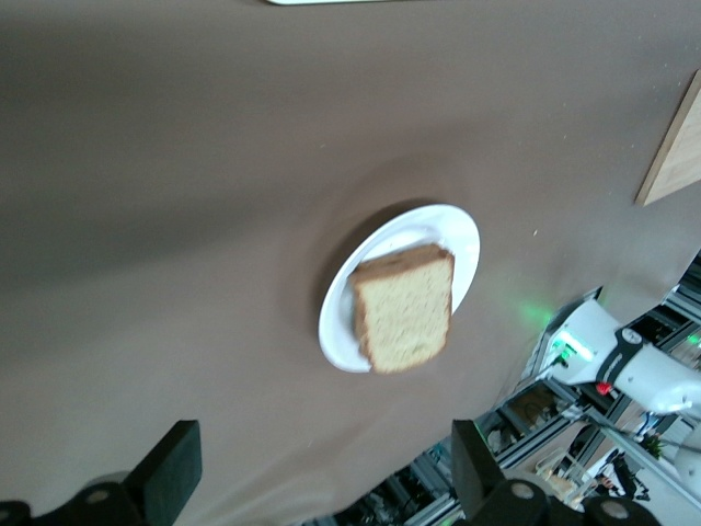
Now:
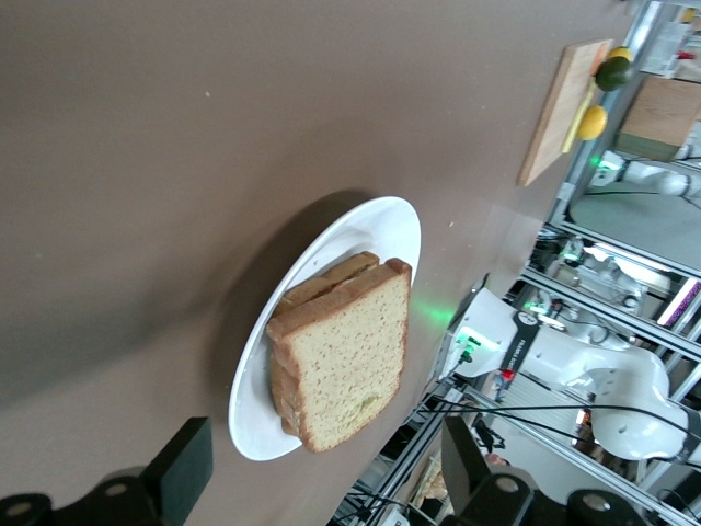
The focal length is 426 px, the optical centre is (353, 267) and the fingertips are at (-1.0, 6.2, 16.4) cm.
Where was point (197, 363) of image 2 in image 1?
[309, 292]
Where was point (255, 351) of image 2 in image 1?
[341, 292]
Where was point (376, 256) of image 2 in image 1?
[439, 247]
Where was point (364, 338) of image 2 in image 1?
[413, 298]
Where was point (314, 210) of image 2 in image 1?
[391, 210]
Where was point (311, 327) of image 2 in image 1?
[375, 281]
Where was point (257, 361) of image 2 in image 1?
[345, 302]
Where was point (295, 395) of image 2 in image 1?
[362, 324]
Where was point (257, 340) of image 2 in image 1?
[342, 284]
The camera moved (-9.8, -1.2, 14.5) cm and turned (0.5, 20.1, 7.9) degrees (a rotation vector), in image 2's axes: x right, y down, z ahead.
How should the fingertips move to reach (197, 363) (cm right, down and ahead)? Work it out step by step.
Match in image 1: (309, 292)
Lens distortion: small
Without the rotation = (309, 292) rotated by (-0.5, -20.1, -7.9) degrees = (151, 316)
Disparity in y = 316 - 363 = -47 px
Pixels from centre = 316 - 267 = 49 px
Depth = (focal length × move down - pixels from centre × move ahead) / disparity = (426 × (-1.2) - 49 × 14.5) / (-47) = (-511.2 - 710.5) / (-47) = -1221.7 / (-47) = 26.0 cm
Right of the camera = (x - centre x) × depth / focal length = (197 - 353) × 26.0 / 426 = -9.5 cm
Down from the camera = (y - centre y) × depth / focal length = (363 - 267) × 26.0 / 426 = 5.9 cm
From the fingertips = (right, down, depth) - fingertips = (-9.5, 5.9, 26.0) - (-1.0, 6.2, 16.4) = (-8.5, -0.3, 9.6) cm
Would the fingertips close on that exact spot? no
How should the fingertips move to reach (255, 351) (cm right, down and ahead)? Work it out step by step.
Match in image 1: (341, 292)
Lens distortion: small
Without the rotation = (341, 292) rotated by (-0.5, -20.1, -7.9) degrees = (188, 310)
Disparity in x = 188 - 255 = -67 px
Pixels from centre = 188 - 353 = -165 px
Depth = (focal length × move right - pixels from centre × move ahead) / disparity = (426 × (-9.8) - (-165) × 14.5) / (-67) = (-4174.8 - (-2392.5)) / (-67) = -1782.3 / (-67) = 26.6 cm
Right of the camera = (x - centre x) × depth / focal length = (255 - 353) × 26.6 / 426 = -6.1 cm
Down from the camera = (y - centre y) × depth / focal length = (351 - 267) × 26.6 / 426 = 5.2 cm
From the fingertips = (right, down, depth) - fingertips = (-6.1, 5.2, 26.6) - (-1.0, 6.2, 16.4) = (-5.1, -1.0, 10.2) cm
Would the fingertips close on that exact spot? no
